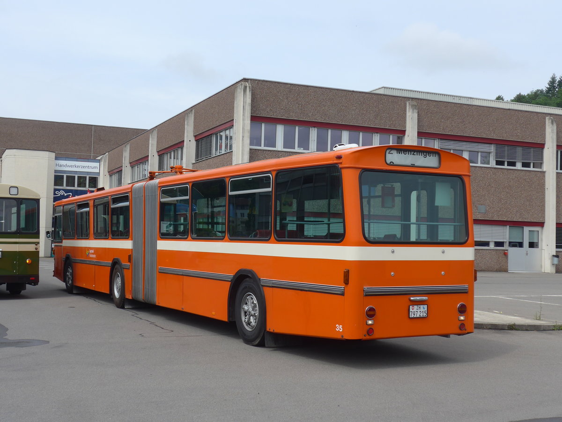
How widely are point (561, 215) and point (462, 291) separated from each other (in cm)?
3170

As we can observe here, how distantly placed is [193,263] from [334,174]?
13.5 ft

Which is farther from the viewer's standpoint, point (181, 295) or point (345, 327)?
point (181, 295)

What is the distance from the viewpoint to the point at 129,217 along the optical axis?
48.5 ft

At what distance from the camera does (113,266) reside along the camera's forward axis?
15.7 metres

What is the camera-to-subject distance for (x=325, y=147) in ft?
108

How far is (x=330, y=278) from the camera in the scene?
28.0ft

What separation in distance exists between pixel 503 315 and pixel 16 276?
1165cm

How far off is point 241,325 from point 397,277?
2.78m

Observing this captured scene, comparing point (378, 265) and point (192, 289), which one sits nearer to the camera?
point (378, 265)

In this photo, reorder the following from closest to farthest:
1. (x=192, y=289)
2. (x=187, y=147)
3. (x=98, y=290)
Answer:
(x=192, y=289), (x=98, y=290), (x=187, y=147)

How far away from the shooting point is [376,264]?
844 cm

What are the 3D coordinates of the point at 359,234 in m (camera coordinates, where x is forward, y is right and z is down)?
(8.38, 0.97, 0.29)

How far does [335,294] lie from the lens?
8.44 meters

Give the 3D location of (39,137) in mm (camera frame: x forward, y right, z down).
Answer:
(71125, -25197, -7684)

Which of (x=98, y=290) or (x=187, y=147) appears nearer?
(x=98, y=290)

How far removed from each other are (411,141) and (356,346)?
25.7 meters

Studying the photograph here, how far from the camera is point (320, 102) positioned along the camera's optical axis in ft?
108

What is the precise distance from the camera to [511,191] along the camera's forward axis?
3706 cm

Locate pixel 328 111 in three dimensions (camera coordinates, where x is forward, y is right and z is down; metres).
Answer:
(33.12, 2.28, -4.81)

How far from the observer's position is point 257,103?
31.6 meters

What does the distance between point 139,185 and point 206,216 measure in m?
3.38

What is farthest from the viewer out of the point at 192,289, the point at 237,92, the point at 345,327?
the point at 237,92
